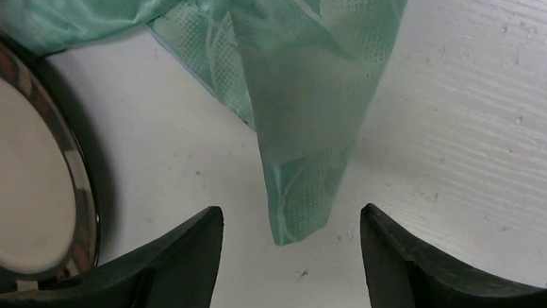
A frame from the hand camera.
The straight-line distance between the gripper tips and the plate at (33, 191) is 225 millimetres.
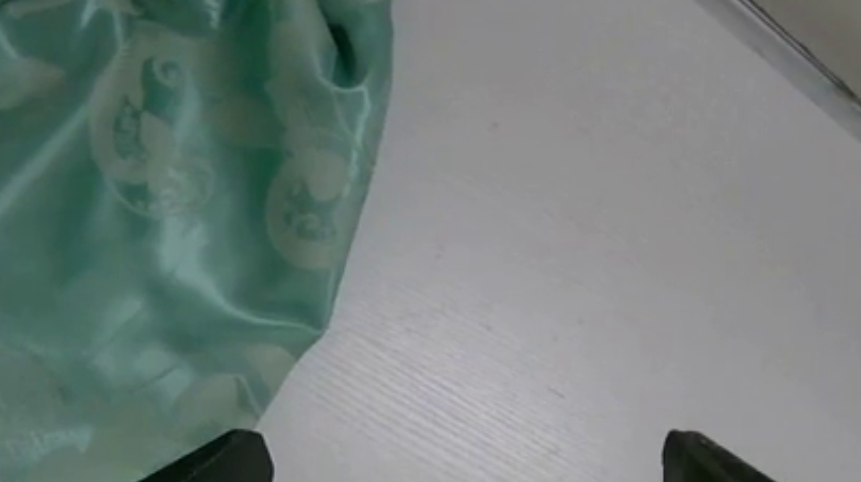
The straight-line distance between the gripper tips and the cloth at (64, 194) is 238 millimetres.
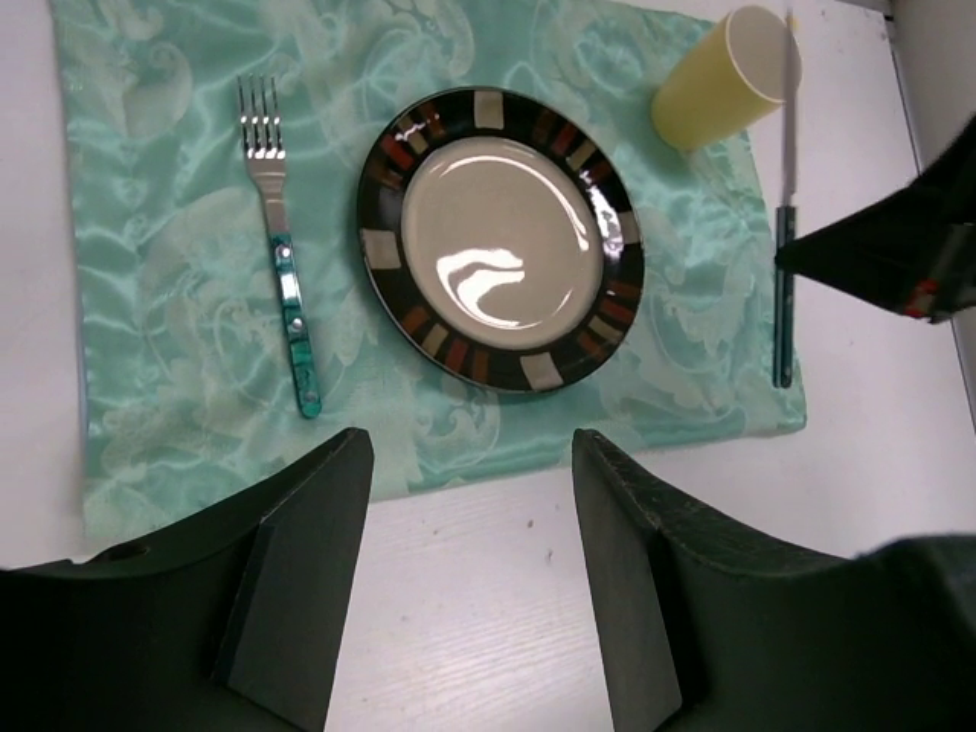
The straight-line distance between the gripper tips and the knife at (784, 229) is 309 millimetres.
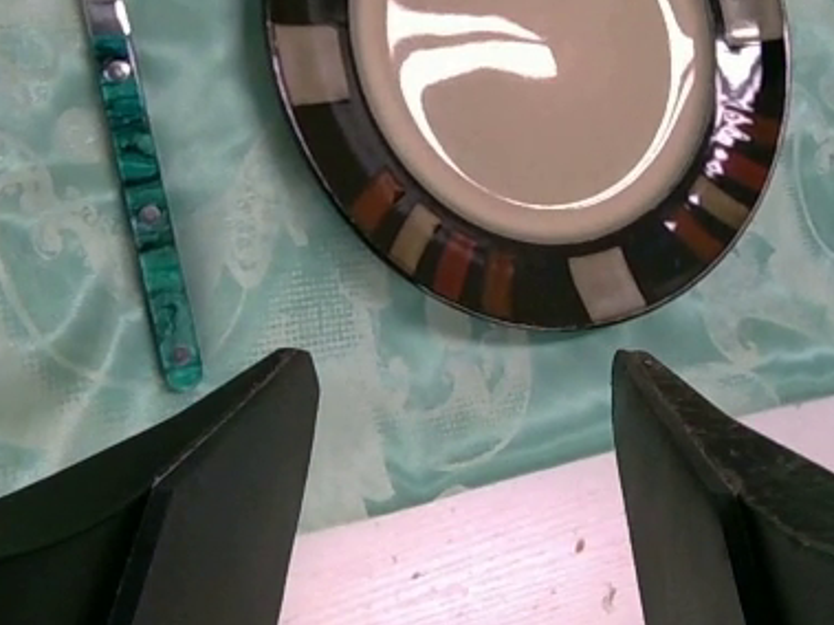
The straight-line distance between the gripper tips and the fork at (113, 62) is 187 millimetres.
